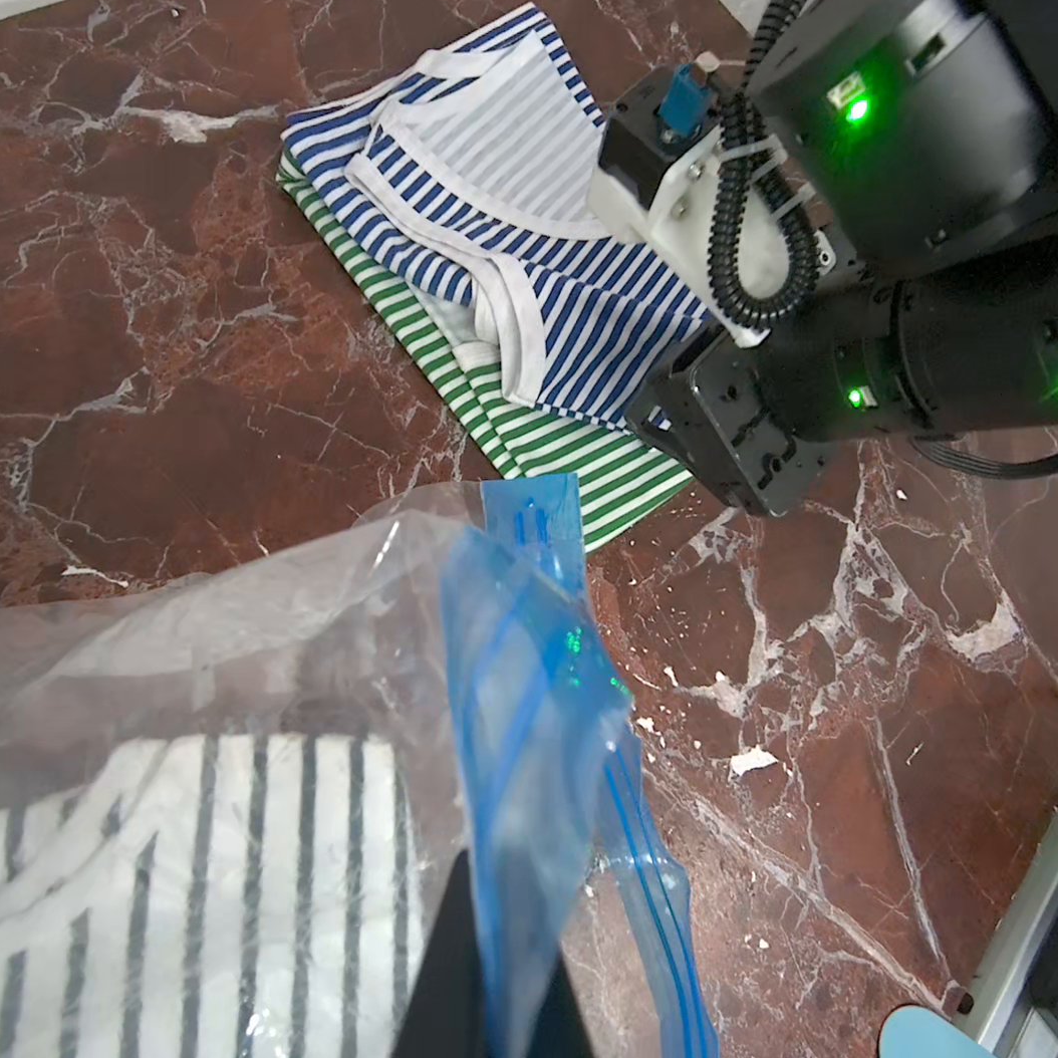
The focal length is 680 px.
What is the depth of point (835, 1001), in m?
0.329
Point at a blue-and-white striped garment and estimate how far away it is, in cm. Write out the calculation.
Location: (446, 165)
Edges: (411, 70), (607, 424)
Size in the image = √((607 − 411)² + (424 − 70)²) = 405 px
Actual size ≈ 23.5 cm
Depth = focal length × actual size / size in the image = 680 × 23.5 / 405 = 39.5 cm
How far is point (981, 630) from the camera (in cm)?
42.3
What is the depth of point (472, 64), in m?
0.419
